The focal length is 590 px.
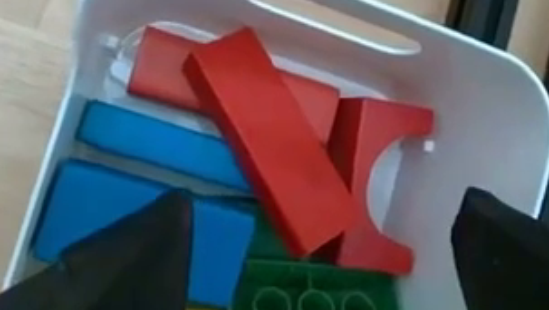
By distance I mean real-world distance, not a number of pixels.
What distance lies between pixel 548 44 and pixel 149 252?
0.791 ft

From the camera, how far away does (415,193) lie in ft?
0.746

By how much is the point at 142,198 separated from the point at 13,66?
79 millimetres

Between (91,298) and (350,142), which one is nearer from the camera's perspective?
(91,298)

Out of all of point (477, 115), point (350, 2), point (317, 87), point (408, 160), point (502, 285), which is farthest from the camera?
point (408, 160)

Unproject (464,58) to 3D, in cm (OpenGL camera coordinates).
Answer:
(5.7, 2.9, -17.3)

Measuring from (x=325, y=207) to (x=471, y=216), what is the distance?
4.09 inches

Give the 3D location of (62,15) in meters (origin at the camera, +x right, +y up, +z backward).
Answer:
(-0.078, 0.051, -0.211)

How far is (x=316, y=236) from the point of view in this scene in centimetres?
19.7

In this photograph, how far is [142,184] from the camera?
0.575 ft

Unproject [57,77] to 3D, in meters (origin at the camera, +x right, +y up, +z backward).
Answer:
(-0.080, 0.029, -0.212)

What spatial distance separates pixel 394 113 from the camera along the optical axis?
20.9 centimetres

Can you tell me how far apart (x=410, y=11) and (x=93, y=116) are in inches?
5.46

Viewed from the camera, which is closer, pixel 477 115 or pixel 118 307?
pixel 118 307

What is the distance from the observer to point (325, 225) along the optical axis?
19.9 centimetres

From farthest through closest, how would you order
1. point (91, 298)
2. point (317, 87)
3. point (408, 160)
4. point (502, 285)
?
point (408, 160)
point (317, 87)
point (502, 285)
point (91, 298)

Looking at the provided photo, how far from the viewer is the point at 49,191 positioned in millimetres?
168

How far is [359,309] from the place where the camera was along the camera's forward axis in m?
0.210

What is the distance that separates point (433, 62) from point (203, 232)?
0.293 ft

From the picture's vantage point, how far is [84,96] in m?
0.183

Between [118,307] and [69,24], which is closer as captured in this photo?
[118,307]

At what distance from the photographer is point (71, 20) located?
0.696ft

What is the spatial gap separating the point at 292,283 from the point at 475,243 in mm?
116
